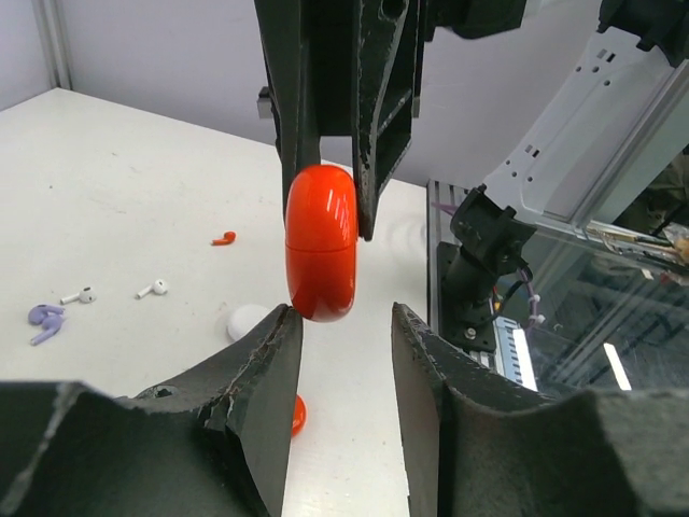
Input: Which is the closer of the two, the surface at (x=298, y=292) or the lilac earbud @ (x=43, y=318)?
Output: The closer one is the surface at (x=298, y=292).
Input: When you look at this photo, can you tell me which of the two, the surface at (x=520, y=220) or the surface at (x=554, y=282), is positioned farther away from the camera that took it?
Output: It would be the surface at (x=554, y=282).
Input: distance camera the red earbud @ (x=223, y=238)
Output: I'd say 0.547 metres.
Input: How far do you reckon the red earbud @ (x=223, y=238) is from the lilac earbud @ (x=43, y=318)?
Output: I get 0.215 metres.
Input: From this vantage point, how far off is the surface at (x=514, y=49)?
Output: Roughly 0.660 metres from the viewpoint.
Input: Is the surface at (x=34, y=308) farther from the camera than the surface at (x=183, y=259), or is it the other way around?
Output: That's the surface at (x=183, y=259).
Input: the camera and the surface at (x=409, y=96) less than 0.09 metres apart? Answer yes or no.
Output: No
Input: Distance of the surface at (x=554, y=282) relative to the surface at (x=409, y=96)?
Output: Just about 0.558 metres.
